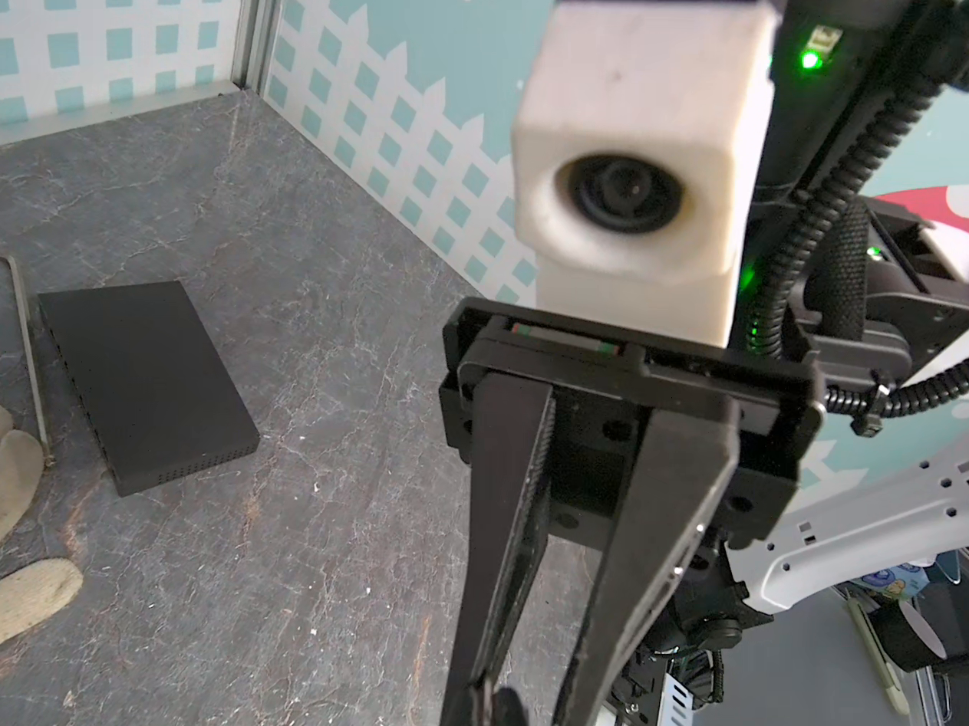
Physically, the black box at (163, 404) is about 16 cm in length.
